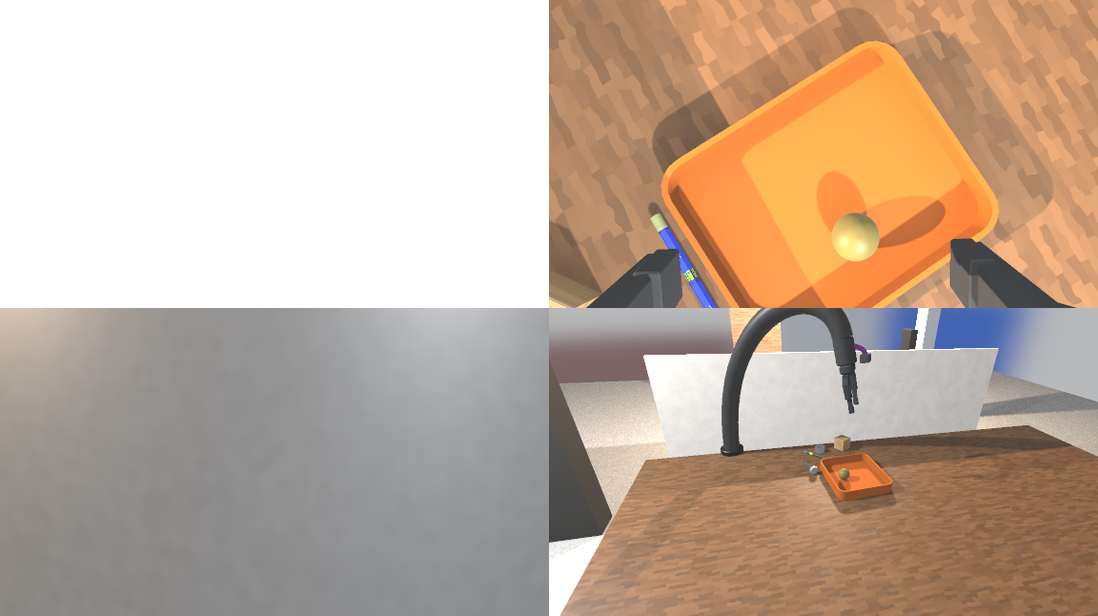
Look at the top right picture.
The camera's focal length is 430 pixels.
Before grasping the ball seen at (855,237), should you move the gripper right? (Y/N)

Y

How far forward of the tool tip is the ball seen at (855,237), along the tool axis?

19.8 cm

